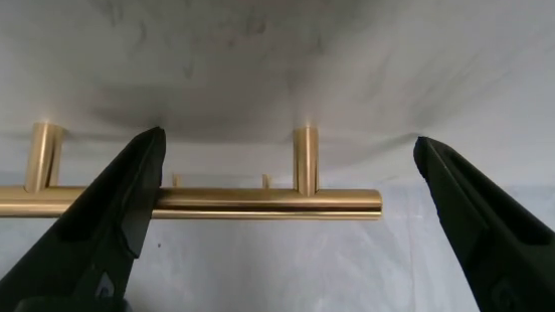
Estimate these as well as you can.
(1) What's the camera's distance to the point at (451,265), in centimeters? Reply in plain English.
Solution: 54.9 centimeters or so.
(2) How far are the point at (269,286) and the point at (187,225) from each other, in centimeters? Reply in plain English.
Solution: ~16.2 centimeters
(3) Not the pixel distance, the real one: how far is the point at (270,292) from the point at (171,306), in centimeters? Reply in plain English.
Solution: About 15.6 centimeters apart.
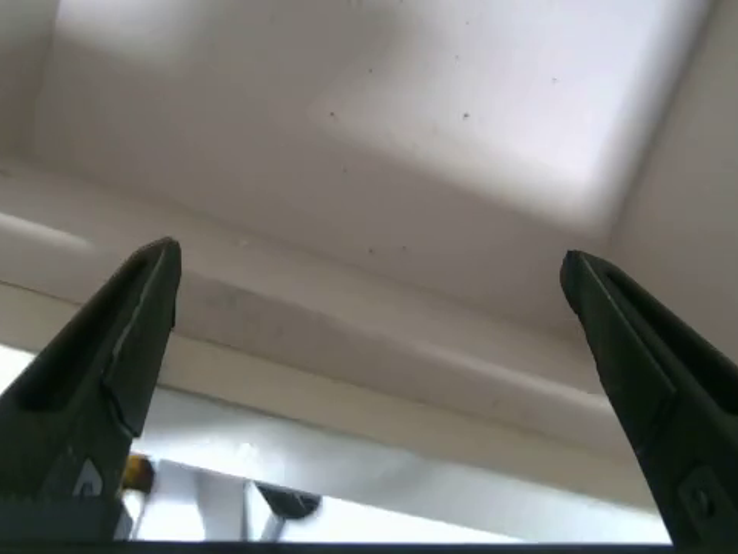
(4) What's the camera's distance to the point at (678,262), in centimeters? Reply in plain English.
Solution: 25.9 centimeters or so.
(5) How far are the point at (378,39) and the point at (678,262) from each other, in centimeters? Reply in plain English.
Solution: ~19.1 centimeters
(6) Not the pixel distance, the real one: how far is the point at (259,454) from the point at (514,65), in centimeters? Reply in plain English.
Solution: About 24.7 centimeters apart.
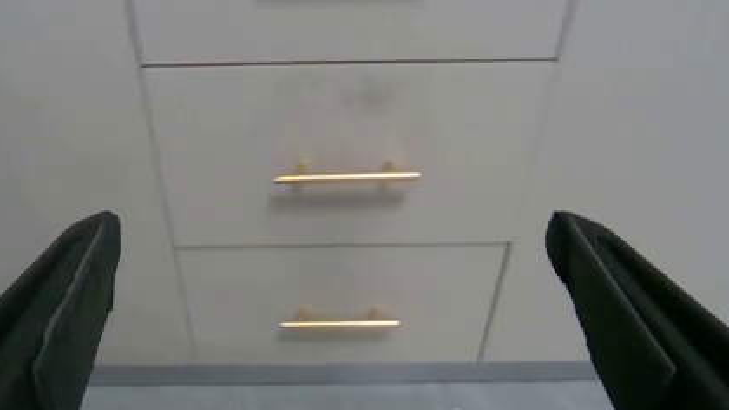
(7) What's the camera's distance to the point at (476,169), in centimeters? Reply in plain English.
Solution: 62.8 centimeters or so.
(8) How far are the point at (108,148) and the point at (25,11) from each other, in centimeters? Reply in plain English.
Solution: ~15.0 centimeters
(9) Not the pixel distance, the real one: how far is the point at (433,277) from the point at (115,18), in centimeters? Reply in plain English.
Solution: About 45.1 centimeters apart.
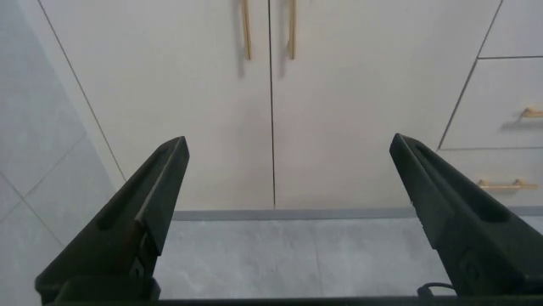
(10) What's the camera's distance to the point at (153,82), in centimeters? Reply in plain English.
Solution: 58.1 centimeters or so.
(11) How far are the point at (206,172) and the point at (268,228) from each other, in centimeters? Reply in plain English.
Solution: ~30.2 centimeters
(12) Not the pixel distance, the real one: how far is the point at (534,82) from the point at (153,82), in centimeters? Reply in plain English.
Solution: About 79.5 centimeters apart.
